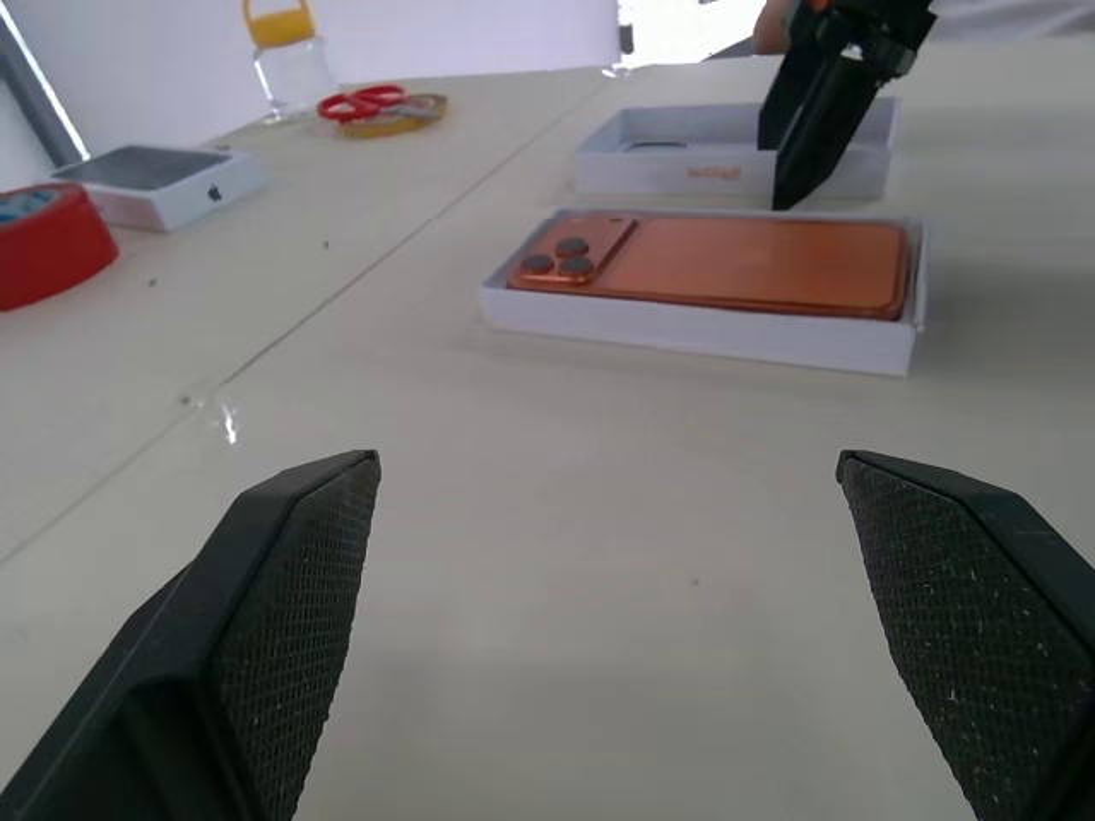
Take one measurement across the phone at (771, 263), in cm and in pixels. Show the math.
Physical size ≈ 15.9 cm
Edge pixels: (526, 249), (906, 272)
Size in pixels = sqrt((906 - 526)^2 + (272 - 249)^2) = 381 px
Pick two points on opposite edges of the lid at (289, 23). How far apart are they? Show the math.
Physical size ≈ 6.3 cm
Edge pixels: (248, 23), (313, 23)
Size in pixels = 313 - 248 = 65 px
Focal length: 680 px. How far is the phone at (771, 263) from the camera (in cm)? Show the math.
Distance from the camera = focal length * physical size / size in pixels = 680 * 15.9 / 381 = 28.4 cm
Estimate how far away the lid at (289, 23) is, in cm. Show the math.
Distance from the camera = focal length * physical size / size in pixels = 680 * 6.3 / 65 = 65.9 cm
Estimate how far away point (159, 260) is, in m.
0.453
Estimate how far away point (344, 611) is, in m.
0.086
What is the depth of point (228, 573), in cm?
6.5
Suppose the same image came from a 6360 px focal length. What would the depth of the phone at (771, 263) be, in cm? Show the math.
Distance from the camera = focal length * physical size / size in pixels = 6360 * 15.9 / 381 = 265.4 cm
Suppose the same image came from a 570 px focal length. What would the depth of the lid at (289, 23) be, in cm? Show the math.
Distance from the camera = focal length * physical size / size in pixels = 570 * 6.3 / 65 = 55.2 cm
